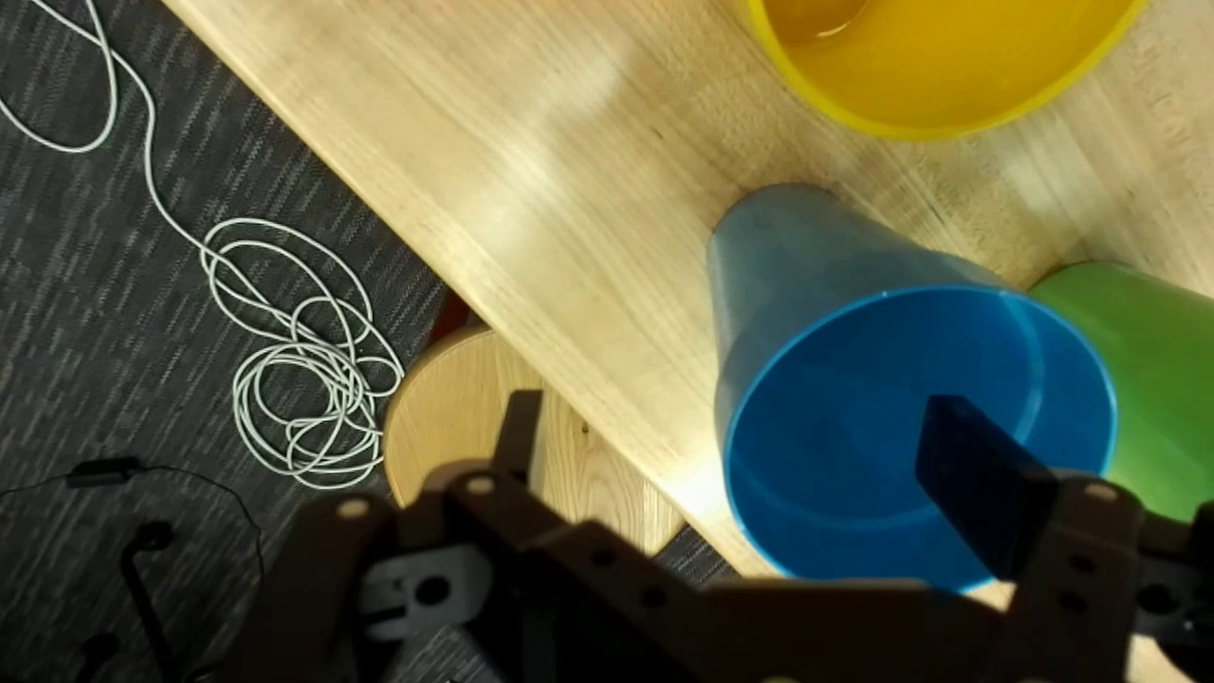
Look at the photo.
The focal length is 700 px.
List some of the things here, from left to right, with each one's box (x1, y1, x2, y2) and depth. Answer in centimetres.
- white cable: [0, 0, 404, 489], 152.1 cm
- round wooden stool: [383, 327, 683, 555], 69.9 cm
- blue plastic cup: [708, 184, 1116, 591], 20.7 cm
- yellow plastic cup: [727, 0, 1146, 139], 18.6 cm
- green plastic cup: [1029, 262, 1214, 520], 24.0 cm

